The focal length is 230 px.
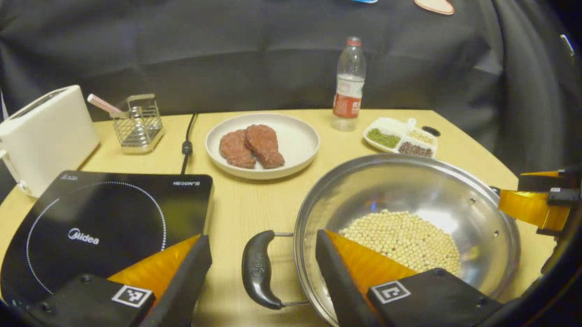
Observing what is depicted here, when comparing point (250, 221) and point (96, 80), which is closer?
point (250, 221)

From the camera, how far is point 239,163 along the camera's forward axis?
0.363m

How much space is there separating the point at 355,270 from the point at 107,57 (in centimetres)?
67.1

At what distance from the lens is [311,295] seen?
0.127 metres

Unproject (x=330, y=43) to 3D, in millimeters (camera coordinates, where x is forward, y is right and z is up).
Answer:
(484, 113, 337)

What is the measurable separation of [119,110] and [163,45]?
21.2cm

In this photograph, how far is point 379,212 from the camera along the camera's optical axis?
283 mm

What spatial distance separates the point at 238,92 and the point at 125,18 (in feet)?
1.270

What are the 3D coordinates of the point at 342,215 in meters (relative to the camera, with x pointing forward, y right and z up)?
(0.261, 0.064, -0.072)

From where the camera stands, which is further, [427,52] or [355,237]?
[427,52]

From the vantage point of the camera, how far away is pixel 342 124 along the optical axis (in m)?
0.492

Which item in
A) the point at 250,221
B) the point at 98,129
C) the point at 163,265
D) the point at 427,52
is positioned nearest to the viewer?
the point at 163,265

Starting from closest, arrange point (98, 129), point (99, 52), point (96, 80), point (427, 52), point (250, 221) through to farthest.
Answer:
point (250, 221), point (99, 52), point (96, 80), point (98, 129), point (427, 52)

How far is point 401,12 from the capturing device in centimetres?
43.7

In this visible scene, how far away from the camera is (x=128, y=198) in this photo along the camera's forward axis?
0.216 m

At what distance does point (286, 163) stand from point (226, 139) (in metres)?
0.132

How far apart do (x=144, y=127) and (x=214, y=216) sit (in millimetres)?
264

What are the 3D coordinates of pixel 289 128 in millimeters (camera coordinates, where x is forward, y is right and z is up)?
(474, -2, 86)

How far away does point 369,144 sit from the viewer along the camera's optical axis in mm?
459

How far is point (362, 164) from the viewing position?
0.273m

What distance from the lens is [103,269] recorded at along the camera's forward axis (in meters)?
0.129

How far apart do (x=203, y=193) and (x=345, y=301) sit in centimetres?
21.4

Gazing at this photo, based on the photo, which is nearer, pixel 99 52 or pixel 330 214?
pixel 330 214
